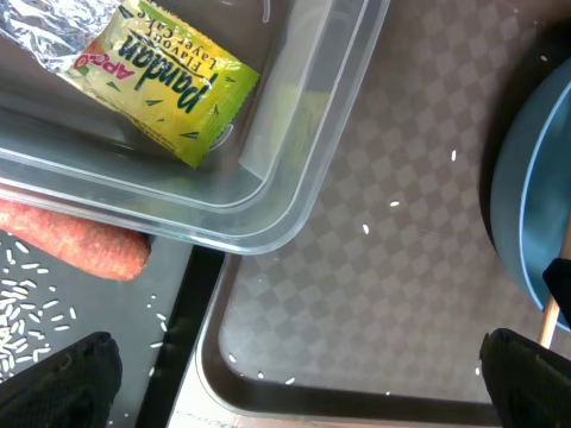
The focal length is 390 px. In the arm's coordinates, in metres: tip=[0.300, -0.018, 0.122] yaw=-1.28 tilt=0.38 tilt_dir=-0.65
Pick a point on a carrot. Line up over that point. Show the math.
Carrot: pixel (98, 247)
Spot straight below the gripper: (224, 223)
Error right in the image ≈ -0.059 m
Error up in the image ≈ 0.000 m
Image right, in the arm's axes = (cos(yaw), sin(yaw)) = (cos(-1.28), sin(-1.28)) = (0.287, -0.958)
Image up, in the arm's axes = (-sin(yaw), cos(yaw)) = (0.958, 0.287)
Move = error right × image right + error up × image up = -0.059 × (0.287, -0.958) + 0.000 × (0.958, 0.287) = (-0.017, 0.057) m
Target = tip + move = (0.300, -0.018) + (-0.017, 0.057) = (0.283, 0.039) m
Length of the move = √((-0.017)² + 0.057²) = 0.059 m
Lined up to begin with (within 0.02 m)? 0.059 ≥ 0.02, so no
